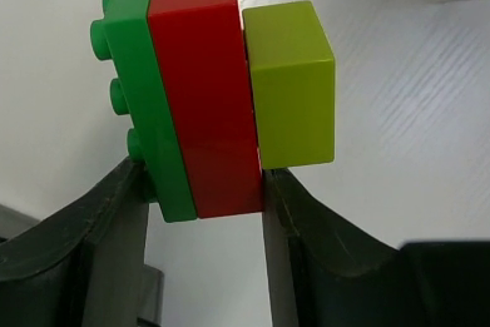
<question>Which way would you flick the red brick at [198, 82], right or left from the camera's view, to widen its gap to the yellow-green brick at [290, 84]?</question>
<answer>left</answer>
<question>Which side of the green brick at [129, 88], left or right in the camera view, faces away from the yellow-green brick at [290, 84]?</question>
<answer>left</answer>
